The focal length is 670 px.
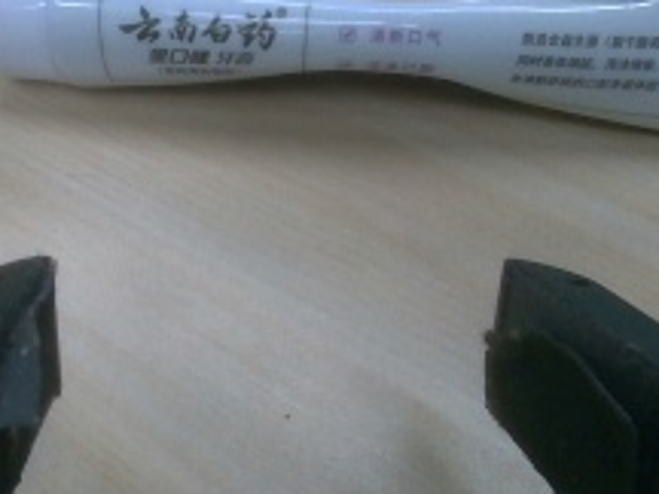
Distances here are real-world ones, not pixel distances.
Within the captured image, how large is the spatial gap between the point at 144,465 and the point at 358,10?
0.326 feet

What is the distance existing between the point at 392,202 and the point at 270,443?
61mm

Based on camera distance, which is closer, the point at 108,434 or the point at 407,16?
the point at 108,434

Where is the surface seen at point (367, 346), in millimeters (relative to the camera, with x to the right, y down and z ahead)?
(7, 20, 136)

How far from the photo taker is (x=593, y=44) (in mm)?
146

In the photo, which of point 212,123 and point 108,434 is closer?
point 108,434

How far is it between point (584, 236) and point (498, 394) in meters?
0.07

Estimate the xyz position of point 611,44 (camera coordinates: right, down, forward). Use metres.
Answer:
(0.056, -0.041, 0.146)

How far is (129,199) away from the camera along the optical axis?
5.72 inches

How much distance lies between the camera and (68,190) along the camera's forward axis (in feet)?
0.47

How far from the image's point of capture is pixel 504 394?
0.321 feet

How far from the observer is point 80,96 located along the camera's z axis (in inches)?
6.22

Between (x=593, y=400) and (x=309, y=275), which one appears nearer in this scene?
(x=593, y=400)

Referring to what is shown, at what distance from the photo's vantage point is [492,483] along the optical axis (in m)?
0.13

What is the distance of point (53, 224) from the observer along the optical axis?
0.459 feet

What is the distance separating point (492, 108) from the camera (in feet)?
0.56

